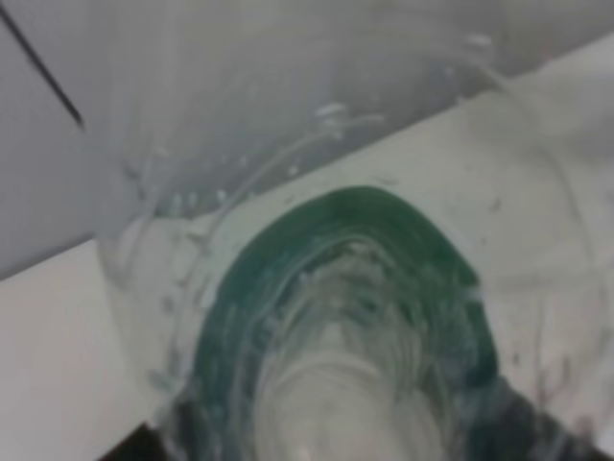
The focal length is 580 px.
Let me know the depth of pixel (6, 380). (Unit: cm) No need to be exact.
25cm.
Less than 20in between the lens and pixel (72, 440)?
Yes.
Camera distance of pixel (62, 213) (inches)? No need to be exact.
11in.
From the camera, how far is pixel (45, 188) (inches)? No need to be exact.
11in.
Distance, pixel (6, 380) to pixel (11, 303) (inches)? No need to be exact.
2in.
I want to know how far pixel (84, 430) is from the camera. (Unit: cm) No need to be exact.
21cm.
